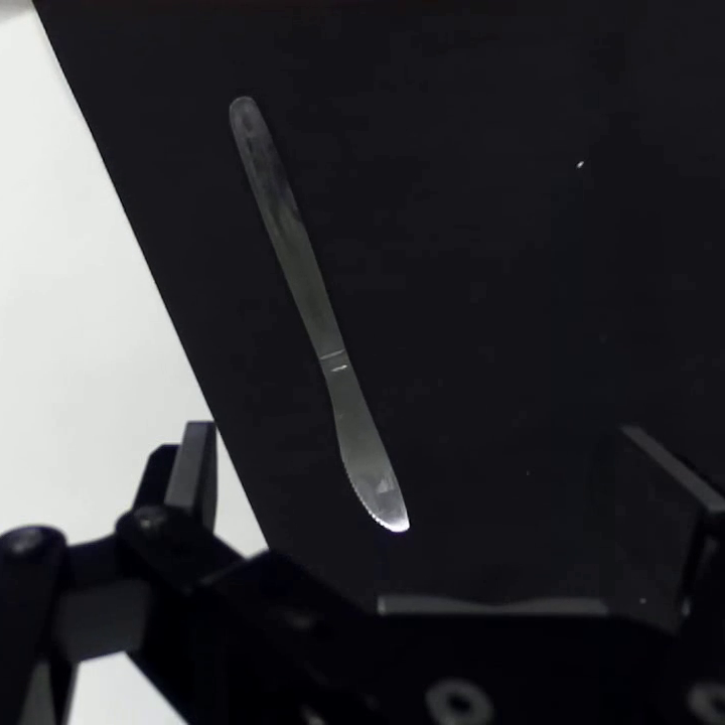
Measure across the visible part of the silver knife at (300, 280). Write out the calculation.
Real span ≈ 20.8 cm
Edge pixels: (235, 100), (391, 530)
Apparent span = √((391 - 235)² + (530 - 100)²) = 457 px
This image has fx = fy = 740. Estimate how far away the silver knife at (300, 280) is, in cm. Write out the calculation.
Distance from the camera = focal length · real span / apparent span = 740 · 20.8 / 457 = 33.7 cm
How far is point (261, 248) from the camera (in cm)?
30.5
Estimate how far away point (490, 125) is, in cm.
28.3
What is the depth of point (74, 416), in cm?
33.9
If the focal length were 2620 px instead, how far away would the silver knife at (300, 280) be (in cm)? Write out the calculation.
Distance from the camera = focal length · real span / apparent span = 2620 · 20.8 / 457 = 119.2 cm
